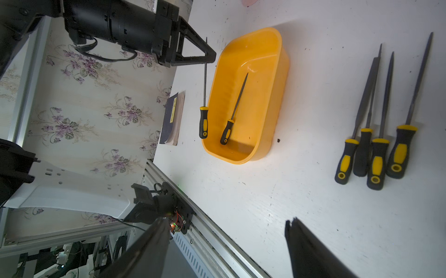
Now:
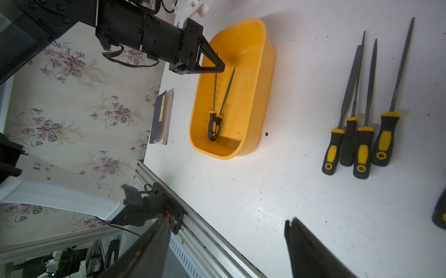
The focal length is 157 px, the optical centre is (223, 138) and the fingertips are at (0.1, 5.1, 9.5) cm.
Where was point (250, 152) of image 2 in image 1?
[262, 157]
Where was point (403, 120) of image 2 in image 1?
[419, 133]
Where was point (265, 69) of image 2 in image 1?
[279, 78]
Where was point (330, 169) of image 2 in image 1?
[343, 179]
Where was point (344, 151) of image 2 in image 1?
[358, 161]
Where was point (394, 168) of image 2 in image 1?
[408, 181]
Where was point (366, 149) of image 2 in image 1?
[381, 161]
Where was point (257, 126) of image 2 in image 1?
[269, 133]
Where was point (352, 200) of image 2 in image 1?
[365, 210]
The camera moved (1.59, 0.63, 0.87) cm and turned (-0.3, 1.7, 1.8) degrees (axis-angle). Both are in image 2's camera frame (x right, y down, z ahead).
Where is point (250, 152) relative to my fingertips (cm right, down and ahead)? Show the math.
Match in image 1: (262, 157)
Lens distortion: small
Corrected for the turn = (262, 157) rotated by (0.3, -1.7, -1.8) degrees = (258, 155)
Parallax in x = 258 − 250 = 8 px, too small to triangulate
Depth by eye ≈ 29.7 cm
Right of the camera ≈ 5.3 cm
Down from the camera ≈ 2.5 cm
Offset = (right, down, depth) − fingertips = (5.3, 2.5, 29.7) − (0.1, 5.1, 9.5) = (5.2, -2.6, 20.2) cm
Would the fingertips close on that exact spot? no
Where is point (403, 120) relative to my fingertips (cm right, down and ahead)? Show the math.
Match in image 1: (419, 133)
Lens distortion: small
Corrected for the turn = (419, 133) rotated by (0.3, -1.7, -1.8) degrees = (407, 127)
Parallax in y = 127 − 120 = 7 px, too small to triangulate
Depth by eye ≈ 18.4 cm
Right of the camera ≈ 21.3 cm
Down from the camera ≈ -2.0 cm
Offset = (right, down, depth) − fingertips = (21.3, -2.0, 18.4) − (0.1, 5.1, 9.5) = (21.2, -7.1, 8.9) cm
Would the fingertips close on that exact spot? no
